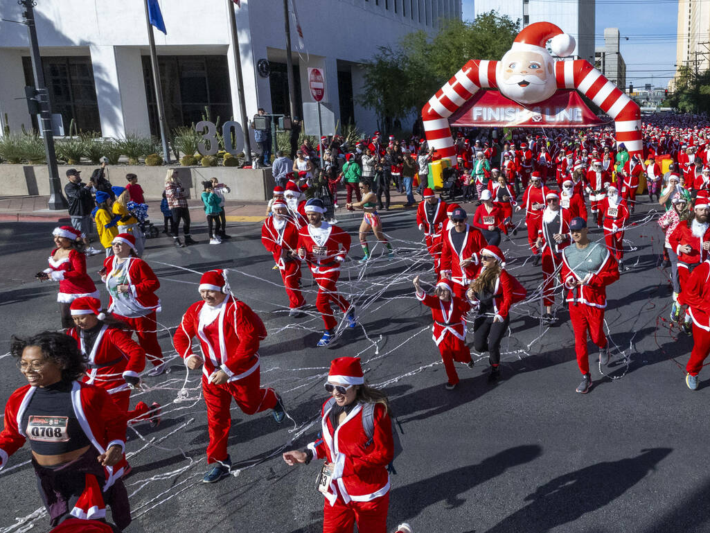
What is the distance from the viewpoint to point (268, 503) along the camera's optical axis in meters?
4.83

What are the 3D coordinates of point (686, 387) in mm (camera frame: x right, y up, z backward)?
(3295, -1197, -6391)

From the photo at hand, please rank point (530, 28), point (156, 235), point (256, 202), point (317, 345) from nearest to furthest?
1. point (317, 345)
2. point (530, 28)
3. point (156, 235)
4. point (256, 202)

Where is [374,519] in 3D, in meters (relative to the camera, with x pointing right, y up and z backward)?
(0.12, -1.50, -3.86)

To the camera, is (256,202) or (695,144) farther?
(695,144)

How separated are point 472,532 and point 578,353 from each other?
255cm

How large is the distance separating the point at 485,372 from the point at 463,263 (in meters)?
1.33

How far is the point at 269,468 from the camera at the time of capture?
209 inches

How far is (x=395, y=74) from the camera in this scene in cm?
3472

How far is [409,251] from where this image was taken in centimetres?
1281

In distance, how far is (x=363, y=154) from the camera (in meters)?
19.8

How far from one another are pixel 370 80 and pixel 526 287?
90.0 ft

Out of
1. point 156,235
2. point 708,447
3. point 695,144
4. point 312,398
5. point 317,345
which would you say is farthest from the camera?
point 695,144

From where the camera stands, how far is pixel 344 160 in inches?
940

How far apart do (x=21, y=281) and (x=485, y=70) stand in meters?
9.59

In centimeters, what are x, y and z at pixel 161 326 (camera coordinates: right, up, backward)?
(-269, -84, -907)

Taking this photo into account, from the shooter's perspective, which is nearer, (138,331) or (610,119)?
(138,331)

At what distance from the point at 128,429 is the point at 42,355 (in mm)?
2645

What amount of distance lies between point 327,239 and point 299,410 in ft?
8.51

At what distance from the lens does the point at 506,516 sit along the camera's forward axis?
4539 mm

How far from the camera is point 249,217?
1794 cm

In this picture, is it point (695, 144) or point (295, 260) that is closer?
point (295, 260)

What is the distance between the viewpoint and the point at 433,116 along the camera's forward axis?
1375 cm
